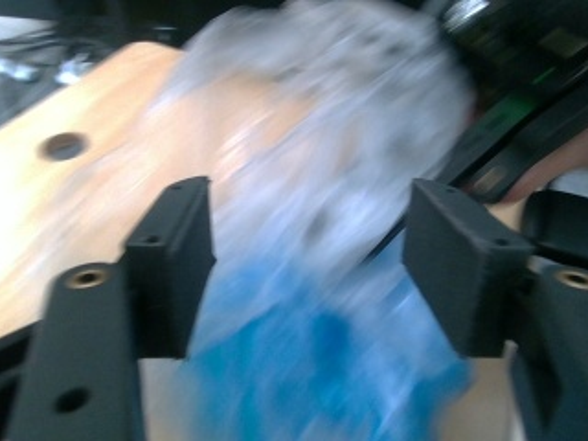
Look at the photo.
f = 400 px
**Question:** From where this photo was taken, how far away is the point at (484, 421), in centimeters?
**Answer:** 29.8 centimeters

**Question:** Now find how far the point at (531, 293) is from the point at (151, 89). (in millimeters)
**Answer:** 543 millimeters

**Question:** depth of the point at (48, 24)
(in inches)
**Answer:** 66.2 inches

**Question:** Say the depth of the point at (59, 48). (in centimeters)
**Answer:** 163.1 centimeters

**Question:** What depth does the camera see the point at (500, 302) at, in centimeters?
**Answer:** 8.2 centimeters

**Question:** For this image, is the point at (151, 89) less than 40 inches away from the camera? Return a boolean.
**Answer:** true

